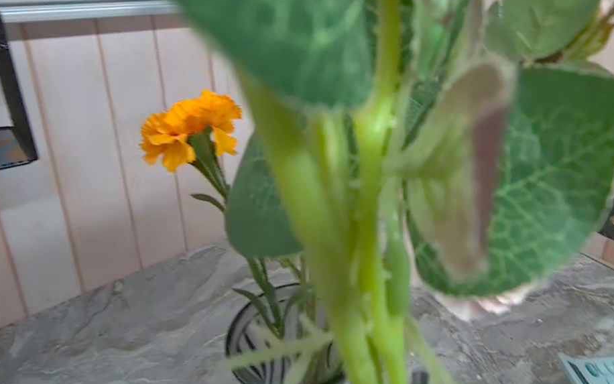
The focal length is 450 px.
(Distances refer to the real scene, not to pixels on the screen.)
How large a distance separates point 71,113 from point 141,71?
0.094 meters

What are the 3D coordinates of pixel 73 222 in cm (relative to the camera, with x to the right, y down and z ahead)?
(-29.9, 3.2, 67.4)

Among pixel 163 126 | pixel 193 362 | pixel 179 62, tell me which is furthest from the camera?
pixel 179 62

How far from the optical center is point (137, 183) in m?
0.698

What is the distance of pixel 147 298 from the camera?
0.687m

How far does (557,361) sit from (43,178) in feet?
2.212

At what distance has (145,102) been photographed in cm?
65.9

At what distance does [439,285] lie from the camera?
0.242 ft

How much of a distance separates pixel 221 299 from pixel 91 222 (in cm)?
20.1

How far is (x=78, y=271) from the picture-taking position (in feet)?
2.301

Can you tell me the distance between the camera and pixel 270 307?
13.77 inches

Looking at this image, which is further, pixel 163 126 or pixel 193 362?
pixel 193 362

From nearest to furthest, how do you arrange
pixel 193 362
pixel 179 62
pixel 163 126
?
pixel 163 126, pixel 193 362, pixel 179 62

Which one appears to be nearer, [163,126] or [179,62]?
[163,126]

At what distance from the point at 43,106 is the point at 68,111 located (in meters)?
0.025

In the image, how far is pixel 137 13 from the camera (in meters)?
0.583

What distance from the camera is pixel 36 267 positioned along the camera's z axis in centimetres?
67.0

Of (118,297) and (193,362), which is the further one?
(118,297)

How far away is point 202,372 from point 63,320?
214mm

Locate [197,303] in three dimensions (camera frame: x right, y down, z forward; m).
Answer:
(-0.140, 0.138, 0.673)

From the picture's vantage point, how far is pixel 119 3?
56.9 cm

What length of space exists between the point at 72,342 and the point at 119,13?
37.9 cm

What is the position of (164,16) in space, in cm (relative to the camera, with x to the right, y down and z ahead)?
(-18.3, -22.1, 62.5)
